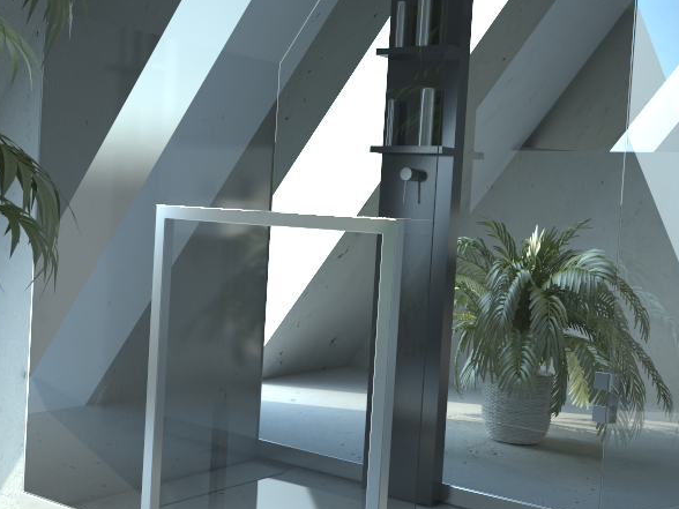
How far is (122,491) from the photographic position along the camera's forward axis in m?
2.52

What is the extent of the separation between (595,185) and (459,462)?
36.2 inches

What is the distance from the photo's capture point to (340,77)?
2.14 metres

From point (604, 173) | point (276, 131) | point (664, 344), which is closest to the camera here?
point (276, 131)

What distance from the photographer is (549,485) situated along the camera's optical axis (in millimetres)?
2950

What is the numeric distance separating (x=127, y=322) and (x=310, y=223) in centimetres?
71

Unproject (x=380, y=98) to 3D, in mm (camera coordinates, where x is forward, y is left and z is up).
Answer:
(2082, -82, 316)

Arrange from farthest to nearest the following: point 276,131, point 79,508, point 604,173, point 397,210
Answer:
point 604,173 > point 79,508 > point 276,131 > point 397,210

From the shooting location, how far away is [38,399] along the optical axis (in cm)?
271

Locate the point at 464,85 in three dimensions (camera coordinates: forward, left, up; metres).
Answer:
(3.08, -0.37, 0.50)

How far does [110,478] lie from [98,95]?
0.97 m

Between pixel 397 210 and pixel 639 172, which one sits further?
pixel 639 172

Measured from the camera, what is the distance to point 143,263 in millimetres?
2474

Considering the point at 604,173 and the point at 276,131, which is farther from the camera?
the point at 604,173

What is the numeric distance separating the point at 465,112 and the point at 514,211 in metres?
0.34

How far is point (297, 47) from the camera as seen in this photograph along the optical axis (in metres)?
2.20

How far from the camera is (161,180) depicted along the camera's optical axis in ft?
8.01

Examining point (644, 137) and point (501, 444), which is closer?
point (644, 137)

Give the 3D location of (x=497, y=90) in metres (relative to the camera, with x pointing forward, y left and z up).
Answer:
(3.04, -0.46, 0.48)

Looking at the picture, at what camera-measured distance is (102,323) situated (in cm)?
256

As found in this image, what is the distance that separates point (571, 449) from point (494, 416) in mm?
244

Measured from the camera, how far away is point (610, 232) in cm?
285

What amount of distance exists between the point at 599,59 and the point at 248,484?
4.96 ft
